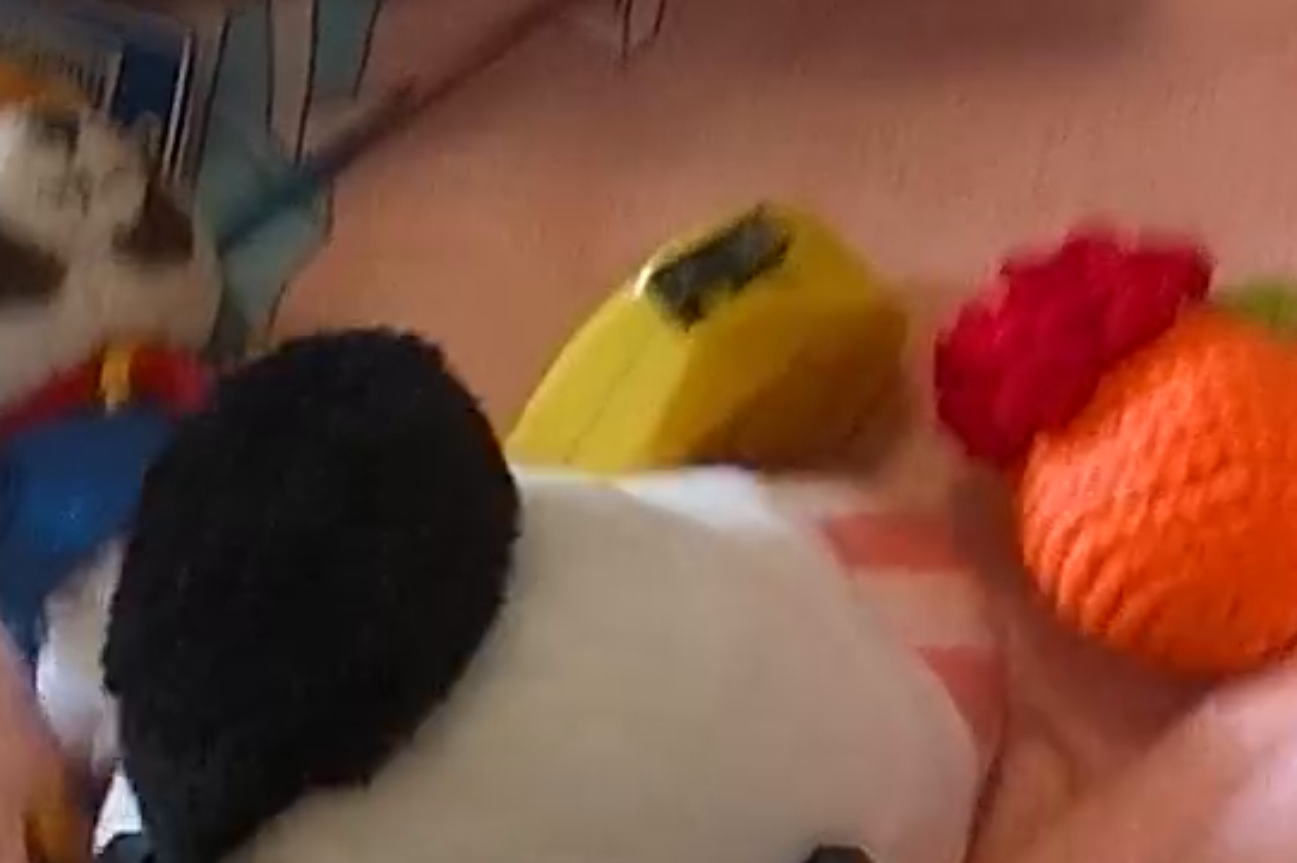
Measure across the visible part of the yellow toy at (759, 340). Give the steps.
True span ≈ 4.2 cm
Edge pixels: (564, 340), (914, 340)
Span in pixels = 914 - 564 = 350 px
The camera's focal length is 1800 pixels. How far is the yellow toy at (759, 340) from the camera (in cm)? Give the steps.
Distance from the camera = focal length * true span / span in pixels = 1800 * 4.2 / 350 = 21.6 cm
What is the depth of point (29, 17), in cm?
29.5
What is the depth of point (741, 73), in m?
0.27
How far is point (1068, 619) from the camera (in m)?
0.20
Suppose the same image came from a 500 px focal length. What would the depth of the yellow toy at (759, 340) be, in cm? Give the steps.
Distance from the camera = focal length * true span / span in pixels = 500 * 4.2 / 350 = 6.0 cm
